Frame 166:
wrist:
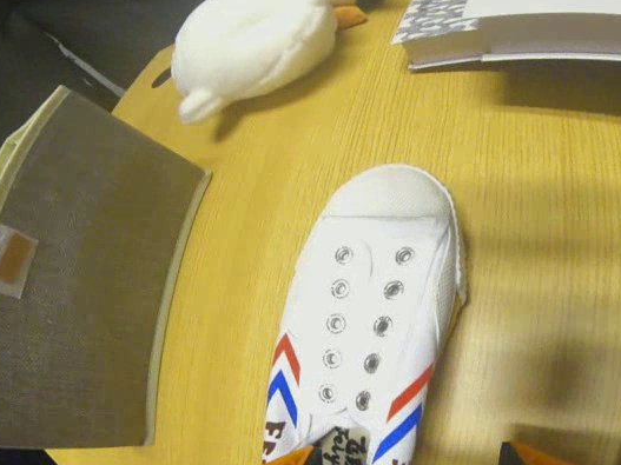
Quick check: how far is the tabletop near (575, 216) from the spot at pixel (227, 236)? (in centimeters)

24.3 cm.

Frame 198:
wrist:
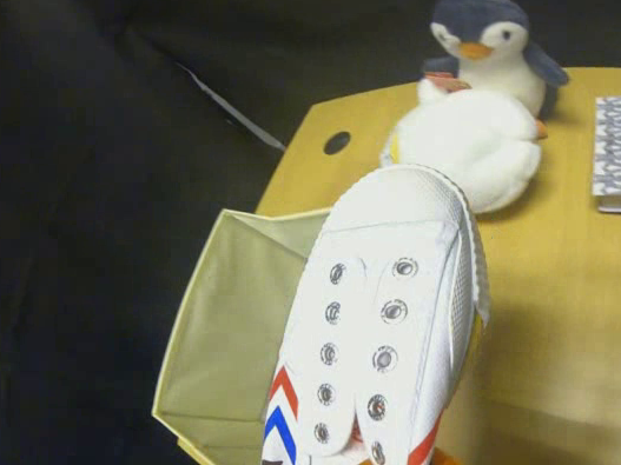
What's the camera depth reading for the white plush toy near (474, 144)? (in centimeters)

33.7 cm.

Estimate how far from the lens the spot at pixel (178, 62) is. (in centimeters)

90.7 cm.

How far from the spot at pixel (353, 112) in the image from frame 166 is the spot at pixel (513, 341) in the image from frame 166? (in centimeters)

22.3 cm.

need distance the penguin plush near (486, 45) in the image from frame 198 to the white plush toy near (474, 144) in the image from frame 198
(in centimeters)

12.3 cm.

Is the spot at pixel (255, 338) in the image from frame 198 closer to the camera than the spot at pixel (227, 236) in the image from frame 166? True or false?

False.

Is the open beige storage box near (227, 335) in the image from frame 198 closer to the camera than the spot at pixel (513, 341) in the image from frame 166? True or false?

False.

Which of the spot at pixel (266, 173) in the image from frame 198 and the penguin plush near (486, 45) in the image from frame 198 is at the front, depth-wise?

The penguin plush near (486, 45) in the image from frame 198.

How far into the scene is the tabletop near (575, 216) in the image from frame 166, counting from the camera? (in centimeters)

17.6 cm.

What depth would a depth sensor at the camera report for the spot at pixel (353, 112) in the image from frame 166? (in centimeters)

29.0 cm.

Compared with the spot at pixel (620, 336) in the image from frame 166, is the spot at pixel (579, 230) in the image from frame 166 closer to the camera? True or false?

False.

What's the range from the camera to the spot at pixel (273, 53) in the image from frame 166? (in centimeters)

27.4 cm.

